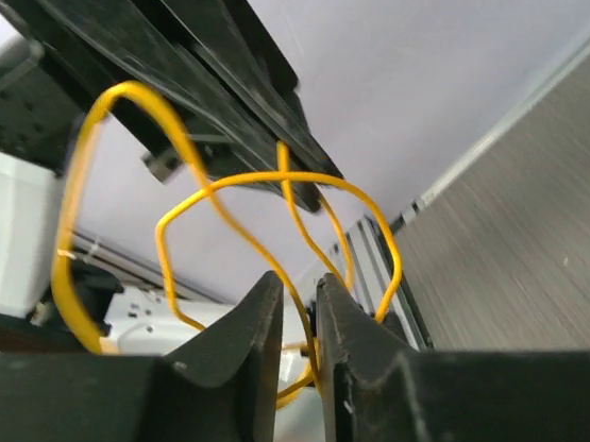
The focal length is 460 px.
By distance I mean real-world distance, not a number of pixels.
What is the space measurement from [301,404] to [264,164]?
1.928 ft

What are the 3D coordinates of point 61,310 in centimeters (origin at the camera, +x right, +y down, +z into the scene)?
(-20.9, 8.1, 41.5)

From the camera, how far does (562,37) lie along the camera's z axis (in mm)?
629

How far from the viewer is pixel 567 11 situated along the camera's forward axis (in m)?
0.609

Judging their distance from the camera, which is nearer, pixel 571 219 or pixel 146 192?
pixel 571 219

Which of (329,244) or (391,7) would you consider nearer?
(391,7)

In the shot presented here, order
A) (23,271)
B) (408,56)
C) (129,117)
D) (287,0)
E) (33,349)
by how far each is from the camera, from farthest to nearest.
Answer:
(408,56) > (287,0) > (33,349) > (23,271) > (129,117)

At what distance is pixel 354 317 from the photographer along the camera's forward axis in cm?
10.0

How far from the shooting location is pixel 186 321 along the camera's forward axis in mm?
422

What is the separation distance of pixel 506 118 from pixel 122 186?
1.850ft

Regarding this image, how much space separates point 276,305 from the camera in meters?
0.123

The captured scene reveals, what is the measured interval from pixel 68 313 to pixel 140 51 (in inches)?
13.31

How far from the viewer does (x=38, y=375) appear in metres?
0.034

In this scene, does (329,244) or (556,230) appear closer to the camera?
(556,230)

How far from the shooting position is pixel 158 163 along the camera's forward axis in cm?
20.3

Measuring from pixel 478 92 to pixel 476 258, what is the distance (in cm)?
27.2

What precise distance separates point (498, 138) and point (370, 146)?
0.182 m

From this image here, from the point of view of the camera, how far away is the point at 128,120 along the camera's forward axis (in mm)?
195

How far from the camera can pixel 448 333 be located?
1.680ft

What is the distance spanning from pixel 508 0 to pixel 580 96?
17.0 cm

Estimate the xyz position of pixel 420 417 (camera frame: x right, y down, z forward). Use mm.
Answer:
(10, 15, 35)

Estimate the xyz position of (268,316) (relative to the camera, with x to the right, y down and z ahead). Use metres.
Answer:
(-0.006, 0.022, 0.105)

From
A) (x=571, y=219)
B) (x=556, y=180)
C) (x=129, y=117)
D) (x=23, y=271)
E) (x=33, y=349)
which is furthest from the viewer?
(x=556, y=180)
